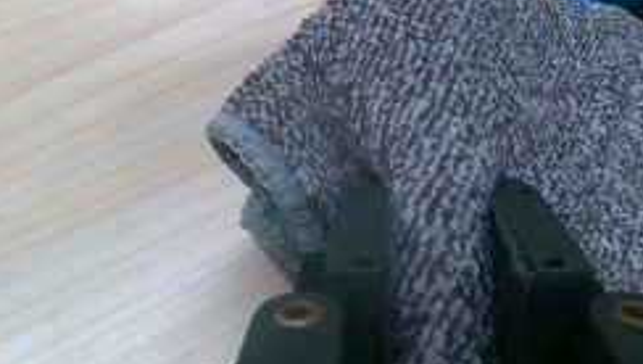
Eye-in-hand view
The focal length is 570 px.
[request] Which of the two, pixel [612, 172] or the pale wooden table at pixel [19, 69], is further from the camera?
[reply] the pale wooden table at pixel [19, 69]
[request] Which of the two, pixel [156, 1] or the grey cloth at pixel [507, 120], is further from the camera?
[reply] pixel [156, 1]
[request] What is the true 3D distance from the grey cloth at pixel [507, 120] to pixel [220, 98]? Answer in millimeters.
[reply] 111 millimeters
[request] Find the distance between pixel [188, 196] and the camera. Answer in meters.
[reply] 0.17 meters
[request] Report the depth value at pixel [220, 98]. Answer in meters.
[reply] 0.18 meters
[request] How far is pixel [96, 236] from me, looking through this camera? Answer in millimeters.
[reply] 158 millimeters
